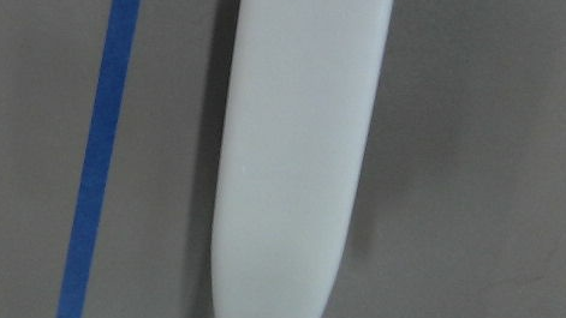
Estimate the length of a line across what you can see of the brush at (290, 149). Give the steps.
Real span ≈ 4.1 cm
Edge pixels: (222, 138), (361, 161)
Span in the image = √((361 - 222)² + (161 - 138)²) = 141 px
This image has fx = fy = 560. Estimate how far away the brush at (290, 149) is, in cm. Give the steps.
Depth = focal length · real span / span in the image = 560 · 4.1 / 141 = 16.3 cm
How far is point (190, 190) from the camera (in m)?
0.211
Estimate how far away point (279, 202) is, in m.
0.163
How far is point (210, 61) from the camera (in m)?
0.202
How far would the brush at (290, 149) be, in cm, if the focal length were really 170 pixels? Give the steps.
Depth = focal length · real span / span in the image = 170 · 4.1 / 141 = 4.9 cm
